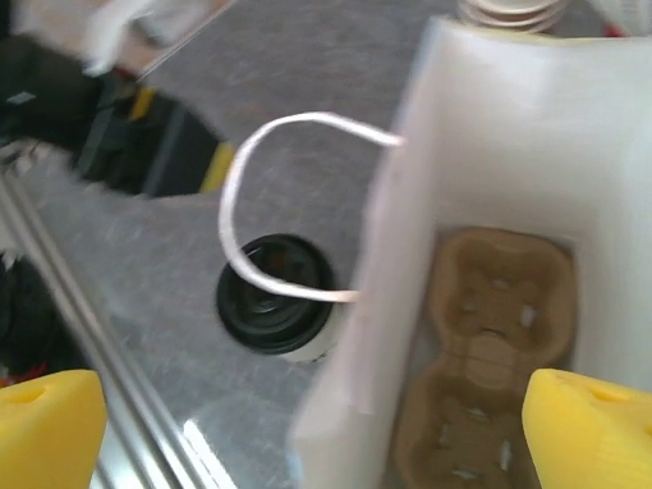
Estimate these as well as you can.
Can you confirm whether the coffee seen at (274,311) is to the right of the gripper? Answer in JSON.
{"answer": false}
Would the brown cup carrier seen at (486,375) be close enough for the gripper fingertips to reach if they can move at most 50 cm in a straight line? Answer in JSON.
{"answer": true}
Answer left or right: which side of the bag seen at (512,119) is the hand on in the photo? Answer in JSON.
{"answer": "left"}
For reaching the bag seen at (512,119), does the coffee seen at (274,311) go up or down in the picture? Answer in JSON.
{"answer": "up"}
